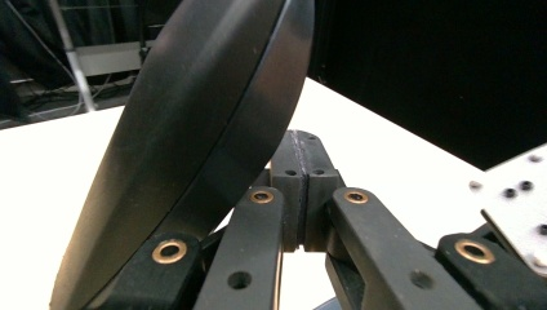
Q: What's the depth to the spot at pixel (178, 199)? Tell me briefly.
A: Maybe 68 millimetres.
Q: Estimate depth: the black rounded shell at (192, 142). Tell me briefly.
A: I'd say 65 millimetres.
Q: Estimate the true distance between the black rounded shell at (192, 142) and the spot at pixel (365, 60). Tell me briefly.
A: I get 1327 millimetres.
Q: Camera distance of the spot at pixel (459, 72)? Tell me briefly.
A: About 944 millimetres.
Q: The spot at pixel (350, 125) and the spot at pixel (34, 43): which of them is farther from the lens? Tell me briefly.
A: I think the spot at pixel (34, 43).
Q: Determine whether the spot at pixel (365, 60) or the spot at pixel (254, 58) is closer to the camera. Tell me briefly.
A: Going with the spot at pixel (254, 58).
Q: How far into the scene is the spot at pixel (337, 88), counting from the camera? Tell me briefly.
A: The depth is 1448 millimetres.
